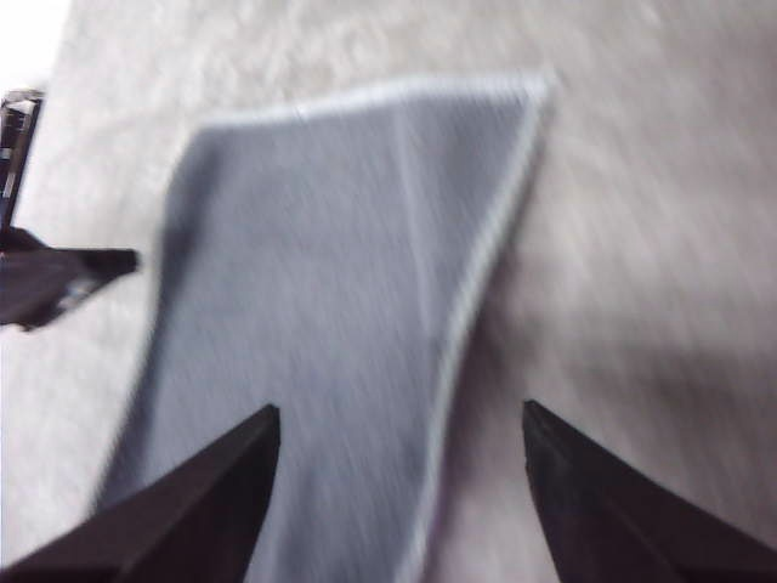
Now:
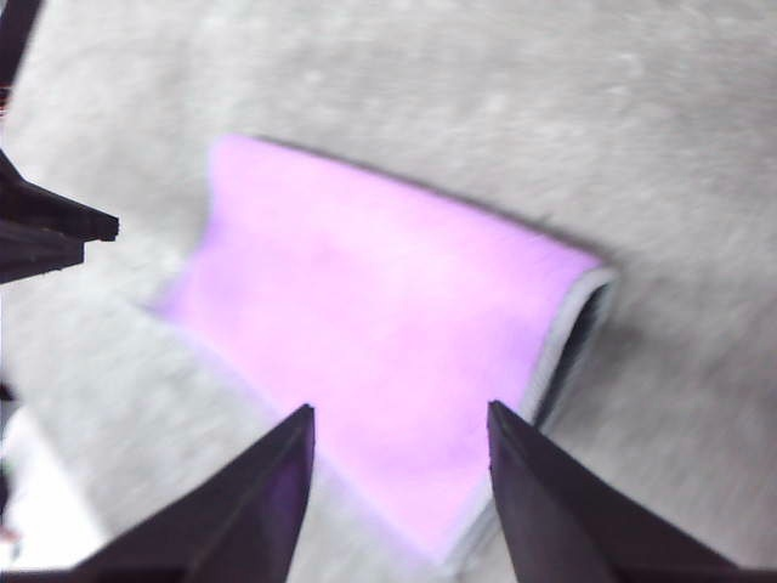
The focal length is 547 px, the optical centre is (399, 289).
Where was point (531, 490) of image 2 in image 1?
on the gripper
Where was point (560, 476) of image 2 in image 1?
on the gripper
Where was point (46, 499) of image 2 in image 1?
out of view
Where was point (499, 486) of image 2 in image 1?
on the gripper
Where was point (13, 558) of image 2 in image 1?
out of view
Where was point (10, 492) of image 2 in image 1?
out of view
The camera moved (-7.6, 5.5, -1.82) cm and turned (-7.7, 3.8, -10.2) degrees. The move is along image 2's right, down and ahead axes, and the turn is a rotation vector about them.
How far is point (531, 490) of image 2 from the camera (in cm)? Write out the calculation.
Match in image 1: it moves with the camera, so can't triangulate
Depth ≈ 9.2 cm
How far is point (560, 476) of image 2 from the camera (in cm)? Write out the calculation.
Match in image 1: it moves with the camera, so can't triangulate
Depth ≈ 8.9 cm
